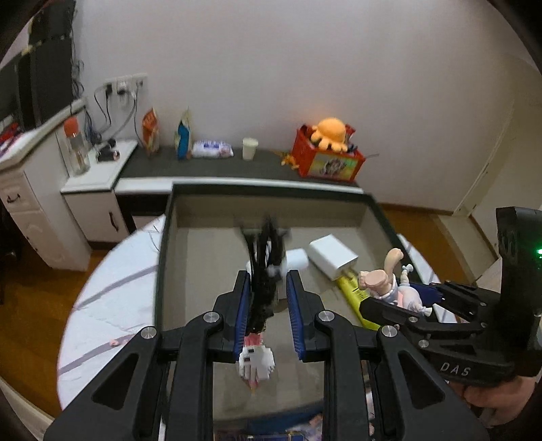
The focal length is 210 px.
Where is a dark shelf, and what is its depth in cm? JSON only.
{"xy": [210, 166], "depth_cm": 88.3}
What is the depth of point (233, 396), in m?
0.135
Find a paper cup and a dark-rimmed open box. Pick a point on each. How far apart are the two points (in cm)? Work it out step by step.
Paper cup: at (249, 148), depth ≈ 93.3 cm
Dark-rimmed open box: at (168, 217), depth ≈ 19.9 cm
Difference across the image ≈ 34.5 cm
Depth difference = 93.3 − 19.9 = 73.4 cm
Straight-line distance = √(difference across the image² + depth difference²) = √(34.5² + 73.4²) = 81.1 cm
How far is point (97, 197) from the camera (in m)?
0.651
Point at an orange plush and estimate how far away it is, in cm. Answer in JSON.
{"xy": [331, 131], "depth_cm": 86.7}
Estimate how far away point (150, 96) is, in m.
0.740
